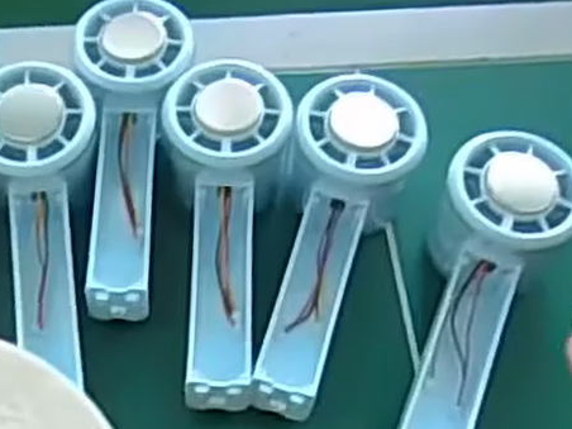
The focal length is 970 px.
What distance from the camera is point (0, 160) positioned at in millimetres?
408

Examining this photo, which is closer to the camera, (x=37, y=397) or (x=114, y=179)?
(x=37, y=397)

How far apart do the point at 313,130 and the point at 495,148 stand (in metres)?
0.079

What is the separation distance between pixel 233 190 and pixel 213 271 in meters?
0.038

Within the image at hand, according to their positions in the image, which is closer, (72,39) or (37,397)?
(37,397)

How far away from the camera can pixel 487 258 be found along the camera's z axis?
0.425 metres

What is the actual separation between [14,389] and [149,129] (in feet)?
0.460

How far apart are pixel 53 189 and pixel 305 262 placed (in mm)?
118

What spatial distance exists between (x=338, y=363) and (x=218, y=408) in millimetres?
65

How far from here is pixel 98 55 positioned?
0.440 m

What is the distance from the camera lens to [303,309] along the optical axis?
17.16 inches

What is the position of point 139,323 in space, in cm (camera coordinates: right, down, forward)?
(-6.5, 4.9, 42.9)

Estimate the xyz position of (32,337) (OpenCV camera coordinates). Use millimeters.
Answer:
(-113, 55, 423)

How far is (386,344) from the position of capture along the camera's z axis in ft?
1.473

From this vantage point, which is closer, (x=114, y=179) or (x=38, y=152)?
(x=38, y=152)

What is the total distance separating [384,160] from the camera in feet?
1.417

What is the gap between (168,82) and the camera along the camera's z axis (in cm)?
44.1

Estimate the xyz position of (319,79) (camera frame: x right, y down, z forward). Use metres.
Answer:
(0.015, -0.062, 0.447)

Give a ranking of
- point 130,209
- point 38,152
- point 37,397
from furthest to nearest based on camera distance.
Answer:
point 130,209 → point 38,152 → point 37,397

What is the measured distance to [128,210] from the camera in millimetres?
453

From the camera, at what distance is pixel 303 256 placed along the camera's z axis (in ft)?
1.444

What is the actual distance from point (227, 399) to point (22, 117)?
15.0cm

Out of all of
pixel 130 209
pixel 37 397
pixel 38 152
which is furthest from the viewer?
pixel 130 209
